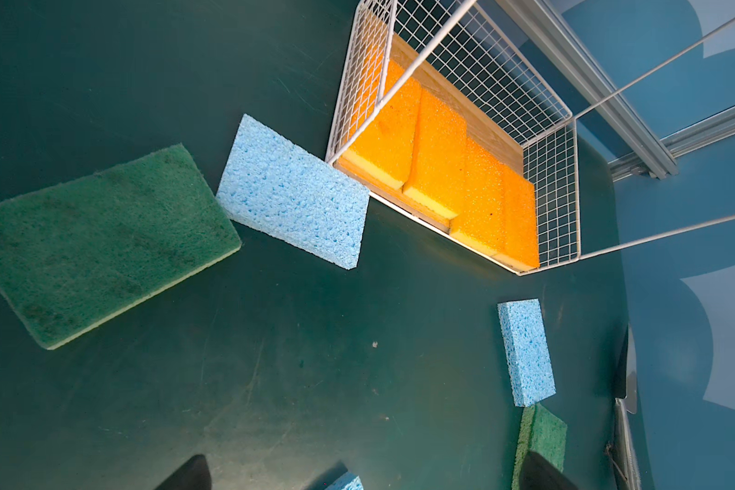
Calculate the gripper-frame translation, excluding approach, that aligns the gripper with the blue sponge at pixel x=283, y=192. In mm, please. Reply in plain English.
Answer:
Pointing the fingers straight at the blue sponge at pixel x=283, y=192 calls for a shift of 64 mm to the left and 35 mm up.
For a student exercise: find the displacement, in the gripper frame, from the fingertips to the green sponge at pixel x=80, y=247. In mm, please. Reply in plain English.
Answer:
To bring the fingertips to the green sponge at pixel x=80, y=247, the gripper must move 154 mm to the left, 27 mm up and 94 mm forward.
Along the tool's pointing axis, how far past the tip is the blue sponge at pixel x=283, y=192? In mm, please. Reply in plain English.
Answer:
The forward offset of the blue sponge at pixel x=283, y=192 from the gripper's fingertips along the gripper's pointing direction is 178 mm.
